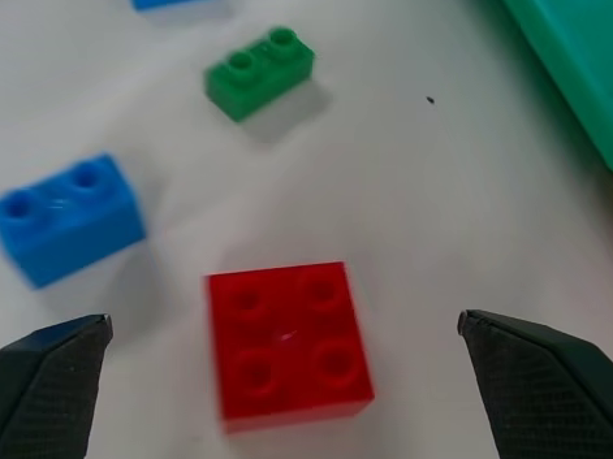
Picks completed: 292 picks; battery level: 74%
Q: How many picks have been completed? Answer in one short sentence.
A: 292 picks have been completed.
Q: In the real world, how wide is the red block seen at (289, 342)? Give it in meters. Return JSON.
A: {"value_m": 0.032}
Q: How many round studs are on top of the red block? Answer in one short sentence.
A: There are four studs on top of the red block.
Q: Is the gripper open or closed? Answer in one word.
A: Open
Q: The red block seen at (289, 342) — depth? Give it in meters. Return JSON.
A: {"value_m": 0.112}
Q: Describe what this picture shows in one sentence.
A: Red, blue and green toy building blocks lie on a pale surface, with two dark gripper fingers at the bottom and part of a green object at the top right.
